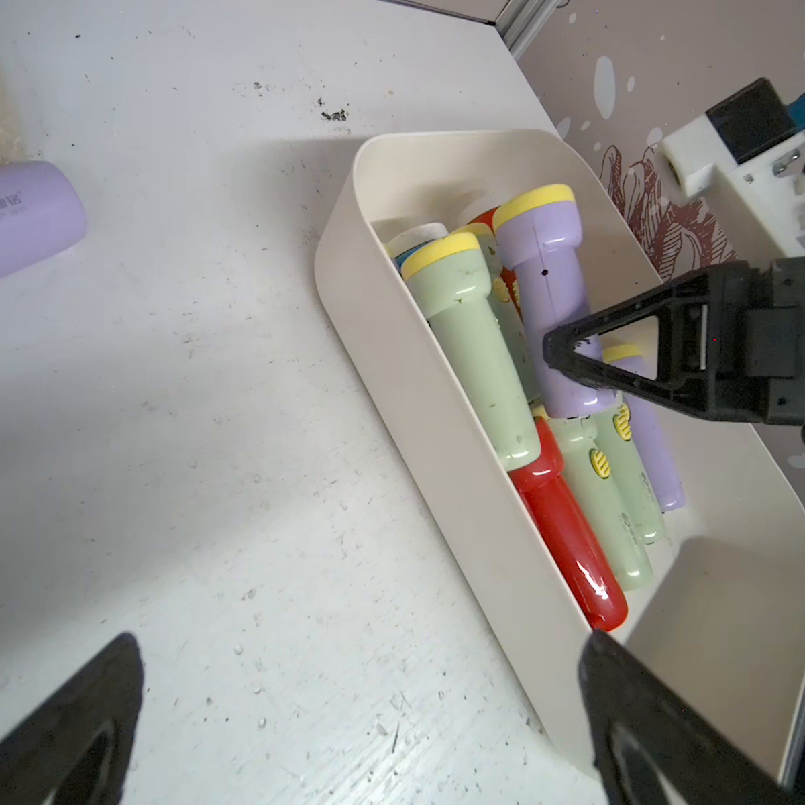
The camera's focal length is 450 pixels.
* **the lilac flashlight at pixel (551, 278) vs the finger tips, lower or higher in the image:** higher
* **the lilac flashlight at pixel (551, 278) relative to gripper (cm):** right by 10.9 / up by 2.7 / forward by 19.4
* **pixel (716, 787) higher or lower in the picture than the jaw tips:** lower
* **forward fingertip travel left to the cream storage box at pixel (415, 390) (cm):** 14.5
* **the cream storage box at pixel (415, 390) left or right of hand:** right
